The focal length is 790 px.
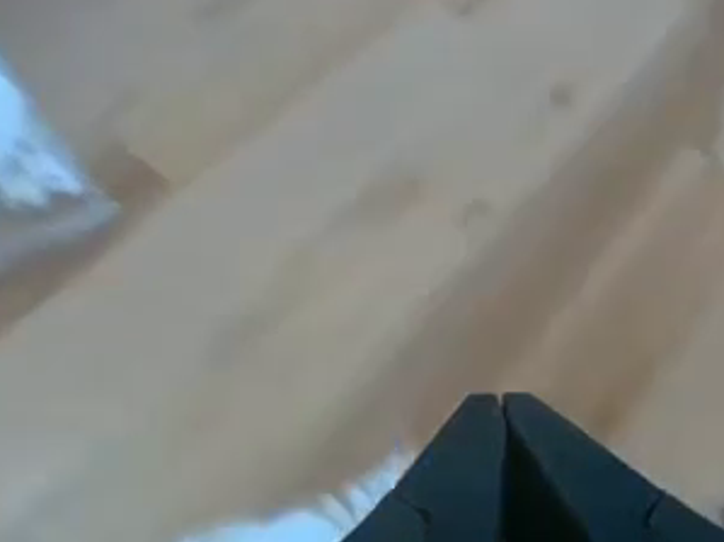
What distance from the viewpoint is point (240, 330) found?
0.26 meters

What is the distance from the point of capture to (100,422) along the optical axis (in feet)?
0.80

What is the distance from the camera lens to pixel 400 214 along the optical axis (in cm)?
29.6

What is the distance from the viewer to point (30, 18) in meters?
0.30

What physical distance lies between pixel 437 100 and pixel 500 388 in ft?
0.41

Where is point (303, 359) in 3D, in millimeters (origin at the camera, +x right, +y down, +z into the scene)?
(-19, 30, 264)

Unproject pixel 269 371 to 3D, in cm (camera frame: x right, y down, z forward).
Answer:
(-2.9, 3.3, 26.0)

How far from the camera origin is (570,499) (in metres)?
0.07

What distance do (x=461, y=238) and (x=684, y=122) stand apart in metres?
0.13

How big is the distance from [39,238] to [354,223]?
4.12 inches

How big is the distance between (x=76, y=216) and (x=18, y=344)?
0.05 metres

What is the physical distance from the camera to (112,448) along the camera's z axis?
0.24m

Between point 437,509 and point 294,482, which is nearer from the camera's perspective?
point 437,509

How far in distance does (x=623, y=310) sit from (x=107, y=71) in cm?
21.4

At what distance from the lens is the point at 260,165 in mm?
295

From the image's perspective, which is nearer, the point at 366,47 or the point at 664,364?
the point at 664,364

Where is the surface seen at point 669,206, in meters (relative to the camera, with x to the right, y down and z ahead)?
(0.131, -0.027, 0.322)

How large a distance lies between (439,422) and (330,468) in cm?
4.0

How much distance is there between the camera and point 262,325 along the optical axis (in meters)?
0.27

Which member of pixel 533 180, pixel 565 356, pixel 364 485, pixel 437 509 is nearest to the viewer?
pixel 437 509

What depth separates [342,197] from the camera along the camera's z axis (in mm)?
295

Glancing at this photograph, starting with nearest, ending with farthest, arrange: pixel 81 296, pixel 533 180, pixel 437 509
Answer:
pixel 437 509 → pixel 81 296 → pixel 533 180

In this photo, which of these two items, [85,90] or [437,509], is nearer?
[437,509]
